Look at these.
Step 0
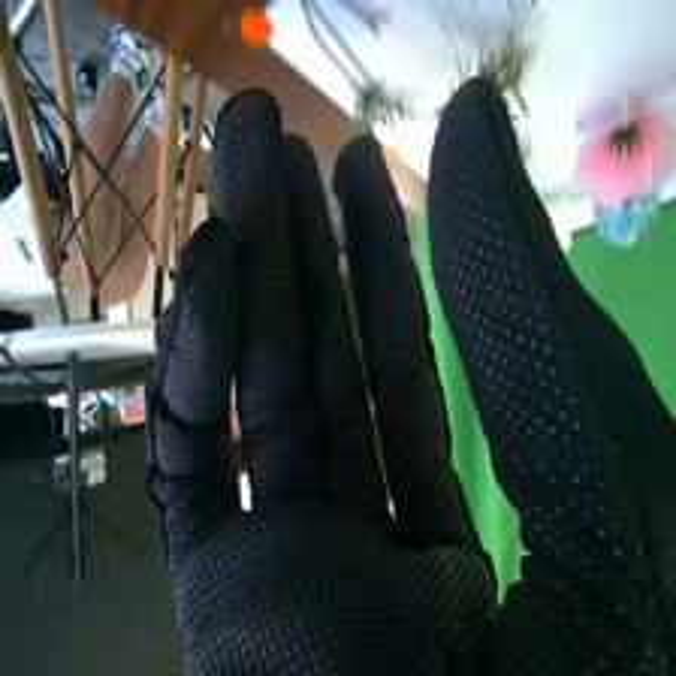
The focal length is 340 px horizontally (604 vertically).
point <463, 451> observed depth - 4.5 feet
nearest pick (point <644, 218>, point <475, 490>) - Point <644, 218>
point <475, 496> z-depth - 4.4 feet
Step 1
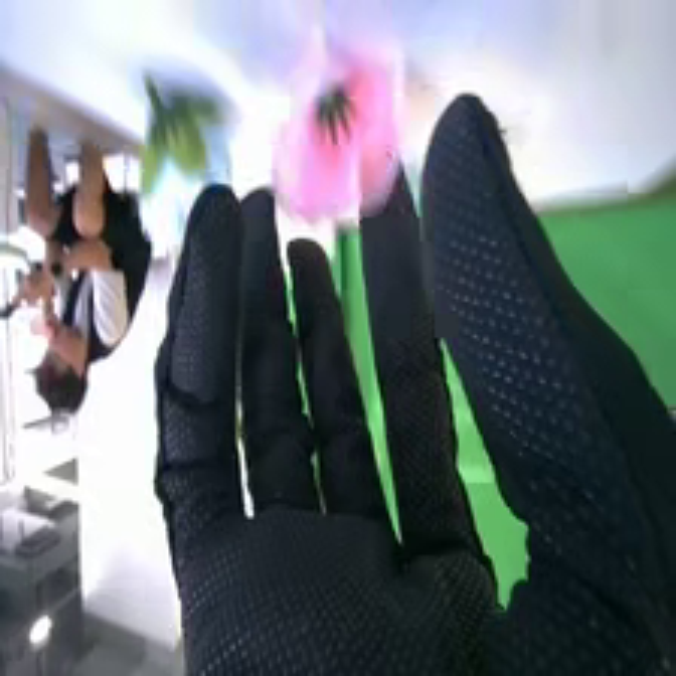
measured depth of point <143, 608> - 9.9 feet
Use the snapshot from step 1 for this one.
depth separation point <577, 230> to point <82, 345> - 1.7 feet
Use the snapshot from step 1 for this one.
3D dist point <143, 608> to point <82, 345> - 6.8 feet
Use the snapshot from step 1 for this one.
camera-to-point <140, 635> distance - 9.9 feet
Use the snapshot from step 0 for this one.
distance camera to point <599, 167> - 0.7 feet
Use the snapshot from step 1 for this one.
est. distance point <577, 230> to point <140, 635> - 11.9 feet
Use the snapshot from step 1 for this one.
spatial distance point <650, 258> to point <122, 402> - 11.5 feet
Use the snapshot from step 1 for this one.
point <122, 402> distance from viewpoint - 9.9 feet
